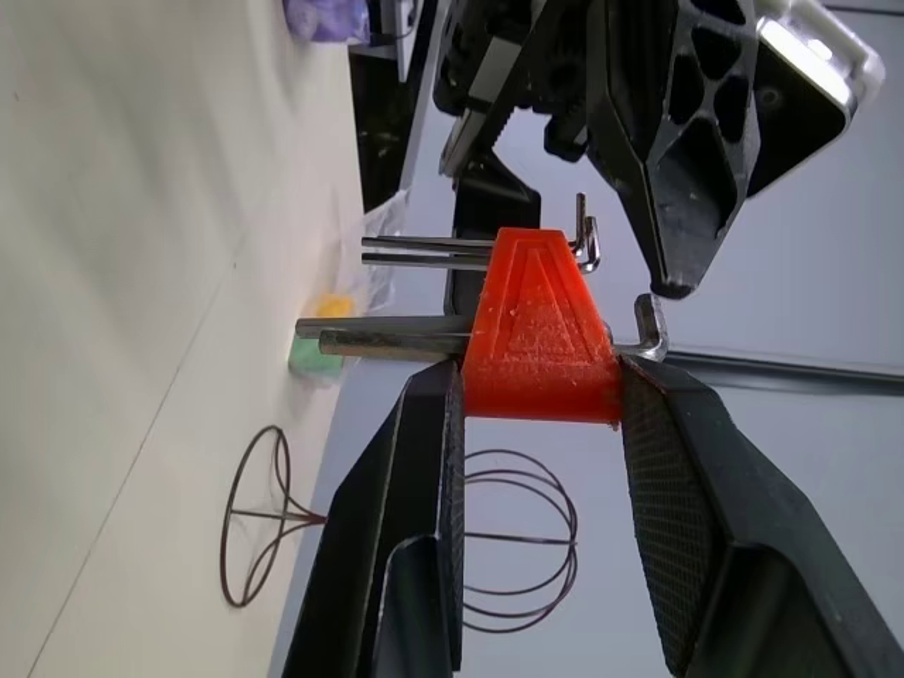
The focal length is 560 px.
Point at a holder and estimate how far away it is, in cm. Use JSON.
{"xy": [544, 341], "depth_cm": 10.0}
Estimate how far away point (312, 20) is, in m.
0.452
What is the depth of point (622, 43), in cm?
9.8
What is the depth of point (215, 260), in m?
0.374
